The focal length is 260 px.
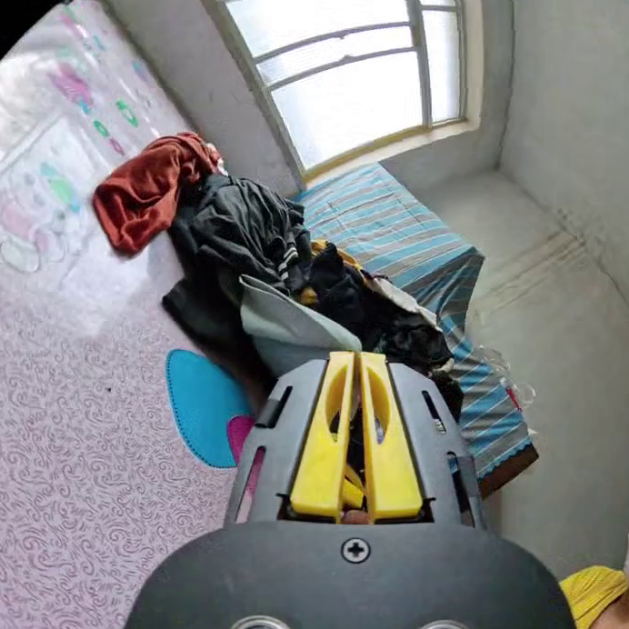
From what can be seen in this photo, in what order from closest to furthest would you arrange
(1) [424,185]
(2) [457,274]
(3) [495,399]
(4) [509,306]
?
(3) [495,399] < (2) [457,274] < (4) [509,306] < (1) [424,185]

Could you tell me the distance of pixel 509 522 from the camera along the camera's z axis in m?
1.14

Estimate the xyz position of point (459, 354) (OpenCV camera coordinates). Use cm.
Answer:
(79.3, 20.4, 124.3)

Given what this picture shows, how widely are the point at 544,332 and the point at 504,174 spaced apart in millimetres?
2105

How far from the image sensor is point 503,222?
221.7cm

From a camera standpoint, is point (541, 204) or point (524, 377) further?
point (541, 204)

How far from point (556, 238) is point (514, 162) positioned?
1.04 m

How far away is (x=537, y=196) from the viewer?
6.828 ft

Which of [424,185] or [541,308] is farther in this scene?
[424,185]

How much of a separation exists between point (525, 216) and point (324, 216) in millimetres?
2315

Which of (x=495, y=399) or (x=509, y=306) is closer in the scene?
(x=495, y=399)

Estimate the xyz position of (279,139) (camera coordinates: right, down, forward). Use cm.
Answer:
(-31.8, -143.4, 185.9)

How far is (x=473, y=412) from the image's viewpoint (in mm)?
1107

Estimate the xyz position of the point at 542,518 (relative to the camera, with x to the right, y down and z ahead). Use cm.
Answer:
(177.5, 154.7, 103.9)

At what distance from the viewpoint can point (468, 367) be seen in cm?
120.9

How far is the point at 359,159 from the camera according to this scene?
2240 mm

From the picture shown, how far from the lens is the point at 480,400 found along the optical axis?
3.680 ft

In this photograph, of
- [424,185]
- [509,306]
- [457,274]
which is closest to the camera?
[457,274]

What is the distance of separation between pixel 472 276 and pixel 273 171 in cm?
178.3

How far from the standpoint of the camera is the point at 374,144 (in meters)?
2.29

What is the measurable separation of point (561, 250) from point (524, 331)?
1174 millimetres

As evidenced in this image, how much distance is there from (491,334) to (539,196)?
1886 mm

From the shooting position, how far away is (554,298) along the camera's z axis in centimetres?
175.2
